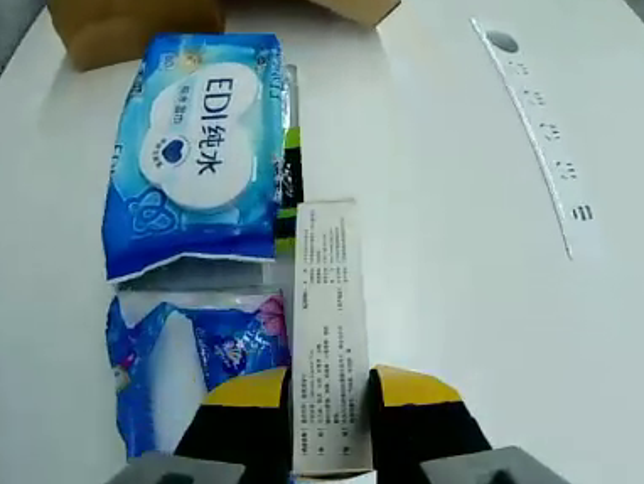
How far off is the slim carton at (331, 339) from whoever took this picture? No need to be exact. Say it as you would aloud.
twelve centimetres
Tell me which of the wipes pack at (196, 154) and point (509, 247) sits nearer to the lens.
the wipes pack at (196, 154)
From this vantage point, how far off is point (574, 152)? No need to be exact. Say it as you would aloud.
twenty-seven centimetres
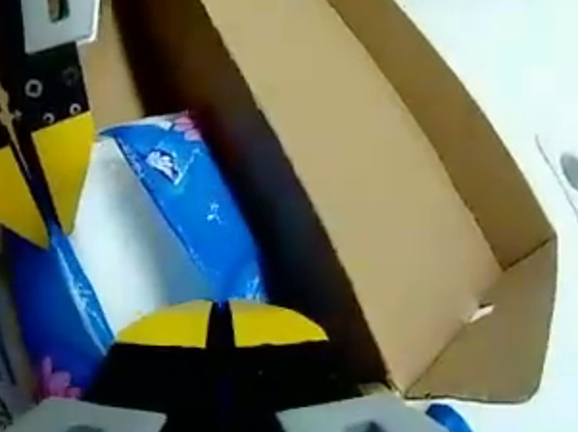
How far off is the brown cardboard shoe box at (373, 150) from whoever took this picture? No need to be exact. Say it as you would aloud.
eighteen centimetres
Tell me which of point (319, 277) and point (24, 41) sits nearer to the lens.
point (24, 41)
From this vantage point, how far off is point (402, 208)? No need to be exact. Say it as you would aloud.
seventeen centimetres
